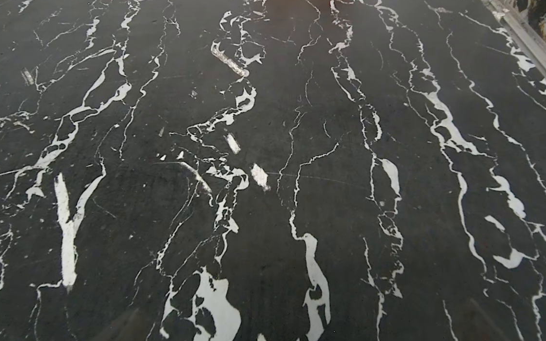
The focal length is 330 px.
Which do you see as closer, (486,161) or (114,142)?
(486,161)

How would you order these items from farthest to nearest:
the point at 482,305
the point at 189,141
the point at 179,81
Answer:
the point at 179,81 → the point at 189,141 → the point at 482,305

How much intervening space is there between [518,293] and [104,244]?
0.742 ft

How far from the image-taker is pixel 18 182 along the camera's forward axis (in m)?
0.234

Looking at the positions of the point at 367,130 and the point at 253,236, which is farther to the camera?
the point at 367,130

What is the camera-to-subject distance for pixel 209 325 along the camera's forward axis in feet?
0.562

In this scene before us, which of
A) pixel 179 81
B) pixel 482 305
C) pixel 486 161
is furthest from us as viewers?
pixel 179 81

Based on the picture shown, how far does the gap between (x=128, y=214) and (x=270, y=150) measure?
0.311 feet

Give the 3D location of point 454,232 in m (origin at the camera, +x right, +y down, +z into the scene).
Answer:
(0.105, 0.033, 0.180)

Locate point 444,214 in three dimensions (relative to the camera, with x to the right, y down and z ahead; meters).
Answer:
(0.103, 0.024, 0.187)

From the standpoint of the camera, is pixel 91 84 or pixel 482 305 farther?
pixel 91 84

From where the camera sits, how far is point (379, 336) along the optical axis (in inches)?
6.25

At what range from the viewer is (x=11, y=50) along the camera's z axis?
1.064 feet

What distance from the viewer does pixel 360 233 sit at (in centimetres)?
18.7

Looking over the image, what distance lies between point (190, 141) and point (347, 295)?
0.143 m

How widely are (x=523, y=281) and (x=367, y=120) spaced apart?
0.423 feet

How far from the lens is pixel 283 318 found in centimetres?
16.9

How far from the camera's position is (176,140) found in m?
0.241

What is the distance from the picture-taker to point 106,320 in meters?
0.179

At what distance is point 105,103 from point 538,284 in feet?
1.015

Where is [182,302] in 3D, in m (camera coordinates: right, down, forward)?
(-0.045, 0.062, 0.179)

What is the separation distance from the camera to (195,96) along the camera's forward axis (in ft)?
0.871

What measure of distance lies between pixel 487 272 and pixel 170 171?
19.8 cm
